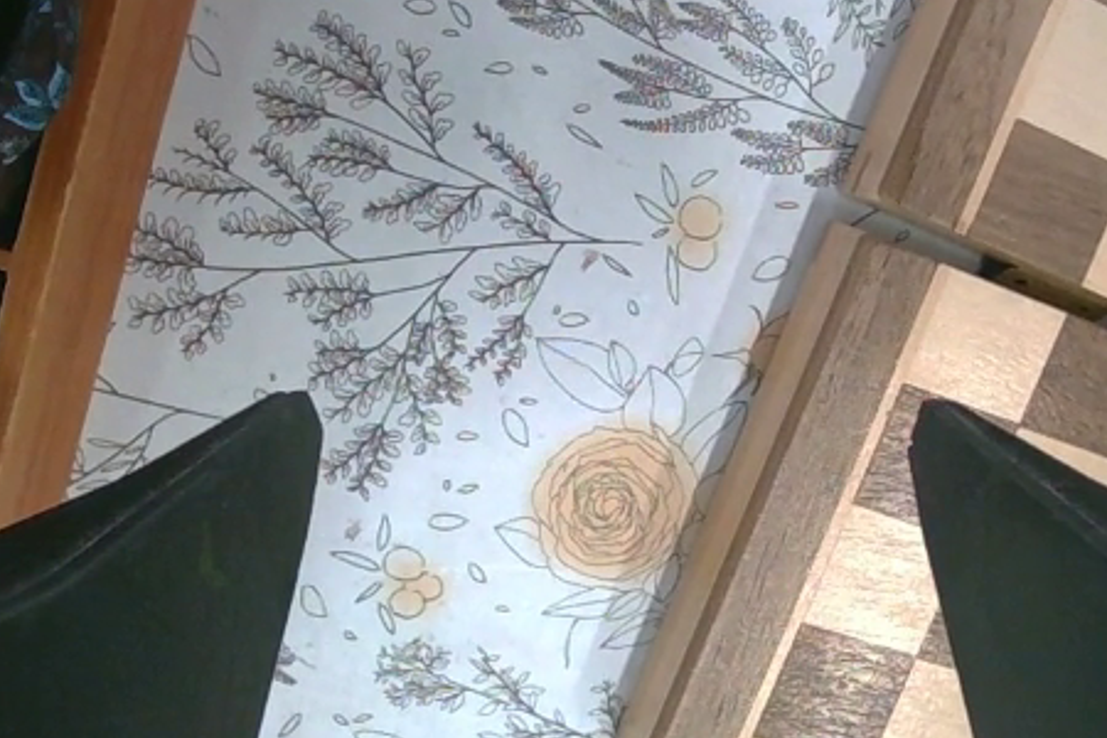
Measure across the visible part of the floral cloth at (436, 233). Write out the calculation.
True span ≈ 14.4 cm
Endpoints: (155, 170), (781, 312)
Apparent span = √((781 − 155)² + (312 − 170)²) = 642 px
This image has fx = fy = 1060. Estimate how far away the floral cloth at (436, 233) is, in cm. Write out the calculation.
Depth = focal length × true span ÷ apparent span = 1060 × 14.4 ÷ 642 = 23.8 cm
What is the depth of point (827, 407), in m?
0.232
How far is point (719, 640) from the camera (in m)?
0.238
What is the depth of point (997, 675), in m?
0.116
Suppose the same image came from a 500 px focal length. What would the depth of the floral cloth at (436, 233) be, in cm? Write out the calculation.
Depth = focal length × true span ÷ apparent span = 500 × 14.4 ÷ 642 = 11.2 cm
